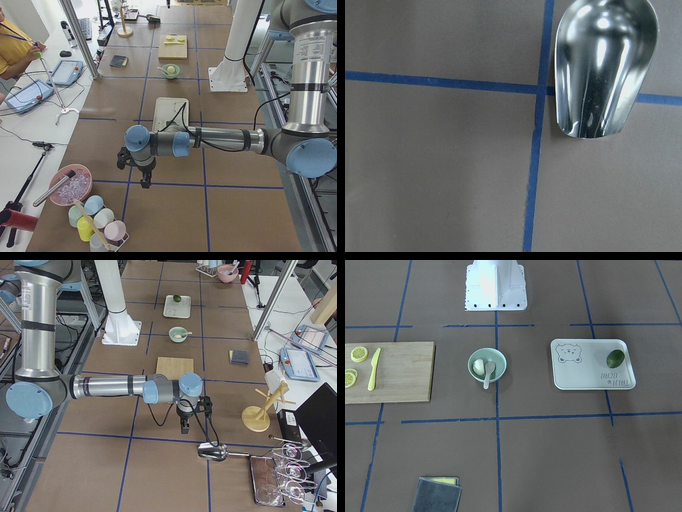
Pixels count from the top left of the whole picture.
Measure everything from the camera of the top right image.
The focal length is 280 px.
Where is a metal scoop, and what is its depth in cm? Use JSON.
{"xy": [604, 67], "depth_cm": 28.8}
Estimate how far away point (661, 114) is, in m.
0.315
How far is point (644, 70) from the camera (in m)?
0.285
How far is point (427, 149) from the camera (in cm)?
32.1
